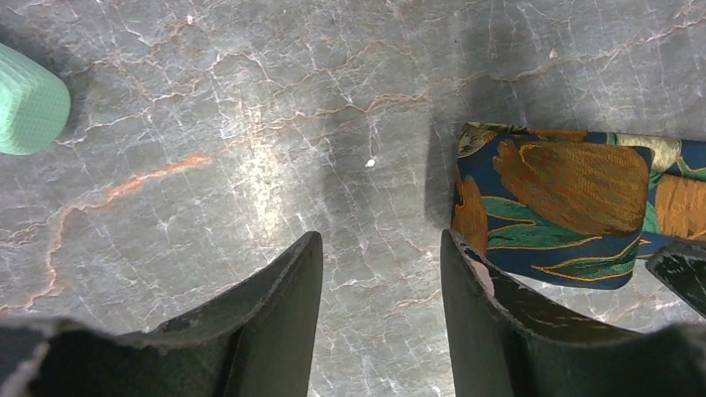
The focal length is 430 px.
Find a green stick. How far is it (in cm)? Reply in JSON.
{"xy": [9, 101], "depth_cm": 15.9}
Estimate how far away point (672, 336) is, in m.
0.034
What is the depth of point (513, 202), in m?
0.167
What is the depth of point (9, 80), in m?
0.160
